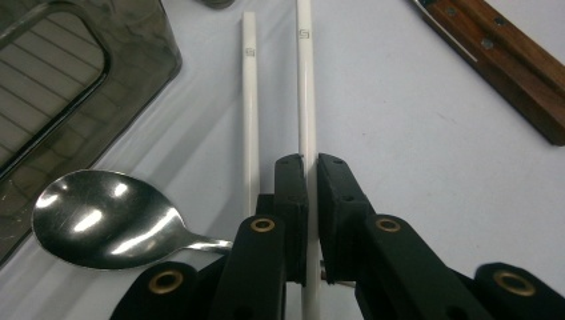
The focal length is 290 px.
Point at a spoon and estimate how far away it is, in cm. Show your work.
Position in the image: (108, 224)
Edges: (131, 178), (131, 267)
Span in the image = 267 - 178 = 89 px
Actual span ≈ 3.4 cm
Distance = focal length × actual span / span in the image = 290 × 3.4 / 89 = 11.1 cm
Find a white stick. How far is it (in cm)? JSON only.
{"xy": [249, 42], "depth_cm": 15.1}
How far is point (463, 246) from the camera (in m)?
0.122
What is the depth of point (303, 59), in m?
0.115
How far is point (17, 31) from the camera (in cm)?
7.4
